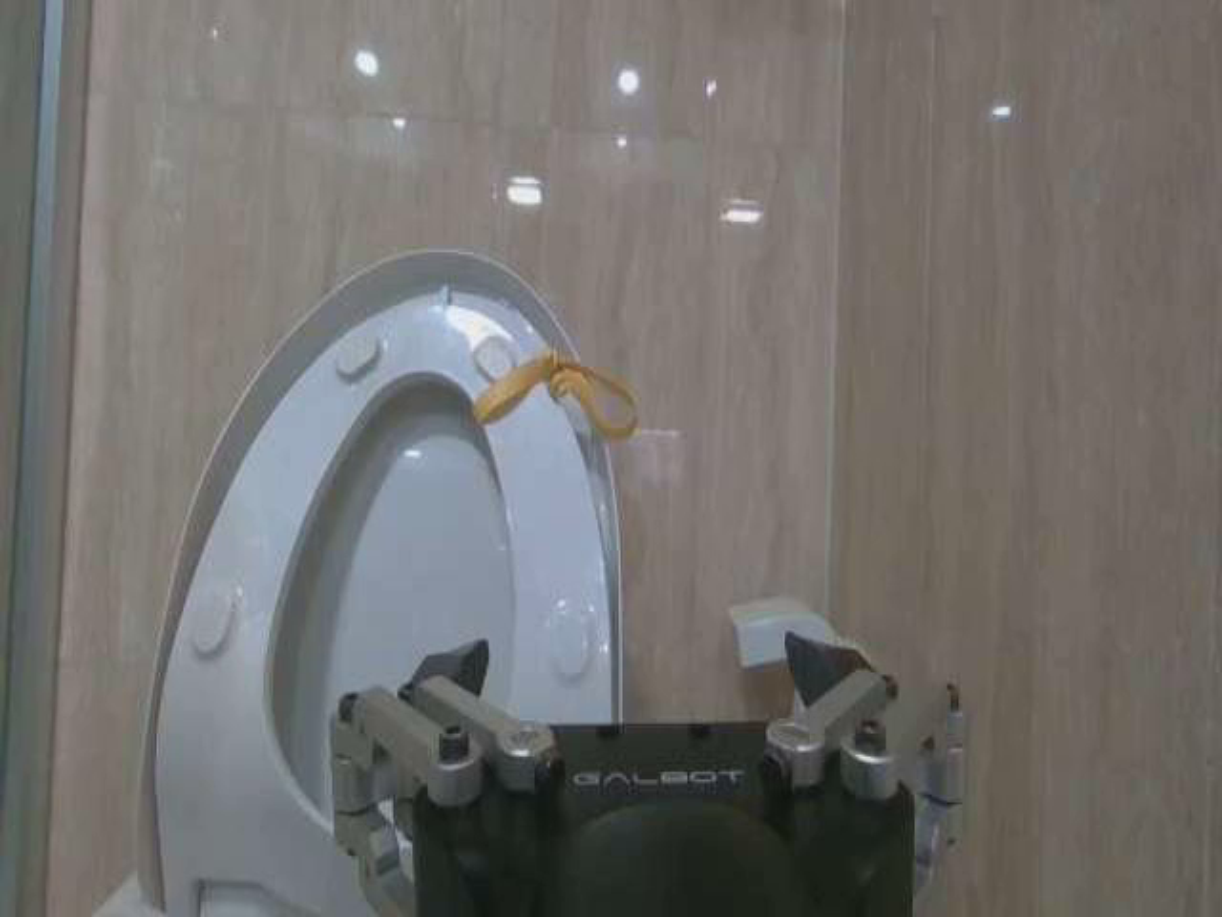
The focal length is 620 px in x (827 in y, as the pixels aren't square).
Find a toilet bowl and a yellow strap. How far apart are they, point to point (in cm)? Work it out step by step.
Toilet bowl: at (371, 530), depth ≈ 57.9 cm
Yellow strap: at (566, 377), depth ≈ 54.8 cm
Offset across the image ≈ 21.3 cm
Depth offset = 57.9 - 54.8 = 3.1 cm
Total distance = √(offset across the image² + depth offset²) = √(21.3² + 3.1²) = 21.5 cm
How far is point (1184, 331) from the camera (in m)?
0.26
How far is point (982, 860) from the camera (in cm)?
38.8
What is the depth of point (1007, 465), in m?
0.38
